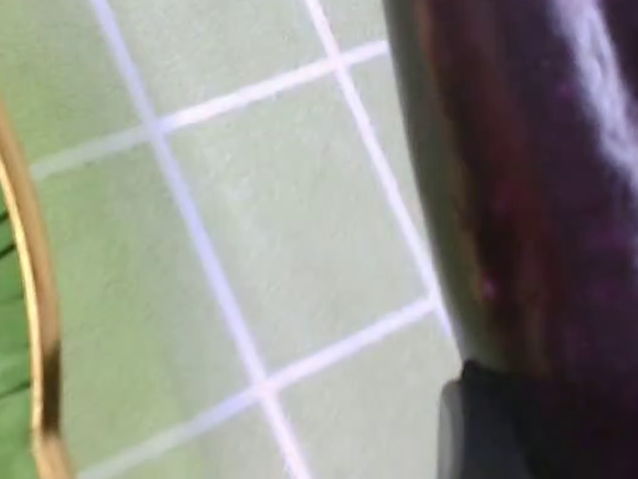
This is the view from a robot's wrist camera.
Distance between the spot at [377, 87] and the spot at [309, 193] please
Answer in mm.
My estimate is 27 mm.

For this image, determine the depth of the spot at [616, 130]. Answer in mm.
Its depth is about 97 mm.

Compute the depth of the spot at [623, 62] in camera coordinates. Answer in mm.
Approximately 96 mm.

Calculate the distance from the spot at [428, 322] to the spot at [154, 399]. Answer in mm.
Somewhere around 57 mm.

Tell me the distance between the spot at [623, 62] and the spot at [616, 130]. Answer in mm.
The distance is about 6 mm.

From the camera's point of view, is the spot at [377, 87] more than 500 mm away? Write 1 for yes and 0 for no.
0

